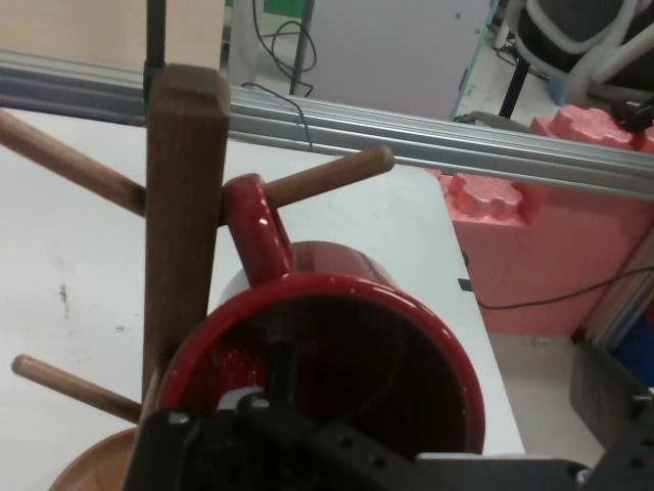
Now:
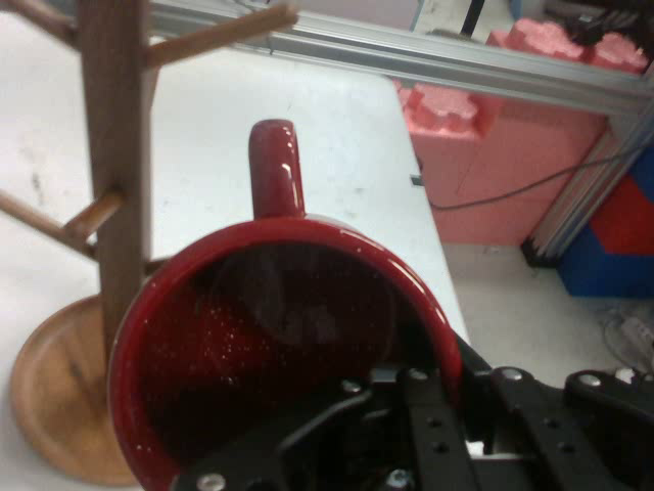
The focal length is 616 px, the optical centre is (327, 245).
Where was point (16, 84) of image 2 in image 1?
[52, 187]
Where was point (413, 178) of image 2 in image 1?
[461, 281]
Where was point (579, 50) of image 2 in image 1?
[629, 136]
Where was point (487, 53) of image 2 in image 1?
[533, 141]
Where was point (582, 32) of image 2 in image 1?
[631, 117]
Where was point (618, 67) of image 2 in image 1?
out of view
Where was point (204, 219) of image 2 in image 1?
hidden
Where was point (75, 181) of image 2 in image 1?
[104, 292]
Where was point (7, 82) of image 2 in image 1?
[42, 185]
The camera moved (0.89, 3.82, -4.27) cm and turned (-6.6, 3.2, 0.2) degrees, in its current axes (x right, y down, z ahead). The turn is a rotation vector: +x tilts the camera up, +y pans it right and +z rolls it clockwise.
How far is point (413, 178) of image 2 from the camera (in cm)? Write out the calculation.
Same point in image 1: (461, 281)
Lens distortion: small
Without the rotation = (461, 281) rotated by (6.6, -3.2, -0.2) degrees = (425, 210)
Shift in y = 210 - 178 = 32 px
Pixels from centre = 210 - 245 = -35 px
Depth = (focal length * move down - pixels from centre * move ahead) / shift = (616 * 3.82 - (-35) * (-4.27)) / 32 = (2353.12 - 149.45) / 32 = 2203.67 / 32 = 68.9 cm
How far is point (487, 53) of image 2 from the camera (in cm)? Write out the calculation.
Same point in image 1: (533, 141)
Lens distortion: small
Without the rotation = (533, 141) rotated by (6.6, -3.2, -0.2) degrees = (500, 68)
Shift in y = 68 - 53 = 15 px
Pixels from centre = 68 - 245 = -177 px
Depth = (focal length * move down - pixels from centre * move ahead) / shift = (616 * 3.82 - (-177) * (-4.27)) / 15 = (2353.12 - 755.79) / 15 = 1597.33 / 15 = 106.5 cm
